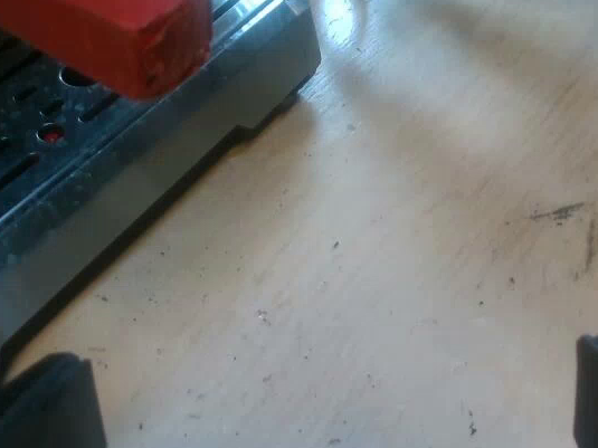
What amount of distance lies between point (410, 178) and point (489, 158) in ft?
0.159

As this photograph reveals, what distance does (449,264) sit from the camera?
321mm

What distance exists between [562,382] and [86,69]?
0.791 feet

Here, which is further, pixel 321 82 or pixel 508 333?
pixel 321 82

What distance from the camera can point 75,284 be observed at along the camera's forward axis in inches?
11.89

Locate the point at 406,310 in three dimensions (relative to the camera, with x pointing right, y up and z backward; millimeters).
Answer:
(48, -39, -303)

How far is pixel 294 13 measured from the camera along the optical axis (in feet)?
1.166

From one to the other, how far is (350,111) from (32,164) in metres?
0.178

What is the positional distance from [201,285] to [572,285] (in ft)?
0.568

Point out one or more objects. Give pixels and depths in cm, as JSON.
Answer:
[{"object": "espresso machine", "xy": [17, 275], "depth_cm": 25.1}, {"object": "drip tray", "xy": [117, 169], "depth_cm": 28.3}]

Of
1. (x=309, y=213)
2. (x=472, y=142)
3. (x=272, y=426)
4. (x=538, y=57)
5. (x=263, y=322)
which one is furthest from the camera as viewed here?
(x=538, y=57)

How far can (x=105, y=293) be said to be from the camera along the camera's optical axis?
300mm

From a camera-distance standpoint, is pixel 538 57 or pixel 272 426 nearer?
pixel 272 426

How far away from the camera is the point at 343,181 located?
1.154 feet

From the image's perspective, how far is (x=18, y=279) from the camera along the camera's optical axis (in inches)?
9.90

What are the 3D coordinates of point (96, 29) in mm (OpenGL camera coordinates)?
(-32, 31, -111)

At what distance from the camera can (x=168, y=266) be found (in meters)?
0.311

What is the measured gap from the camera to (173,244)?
31.9 centimetres
